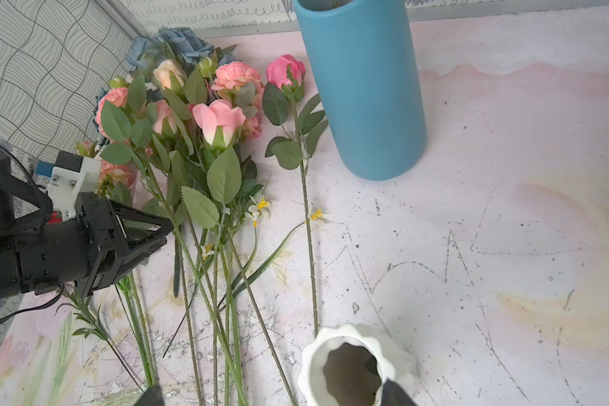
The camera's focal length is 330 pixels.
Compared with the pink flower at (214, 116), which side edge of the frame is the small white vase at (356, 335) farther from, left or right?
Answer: left
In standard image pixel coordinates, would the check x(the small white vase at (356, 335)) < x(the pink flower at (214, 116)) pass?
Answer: no
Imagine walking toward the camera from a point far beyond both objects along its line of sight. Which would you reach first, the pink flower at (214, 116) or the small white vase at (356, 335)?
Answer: the pink flower
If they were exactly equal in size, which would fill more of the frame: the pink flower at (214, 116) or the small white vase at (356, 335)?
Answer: the small white vase
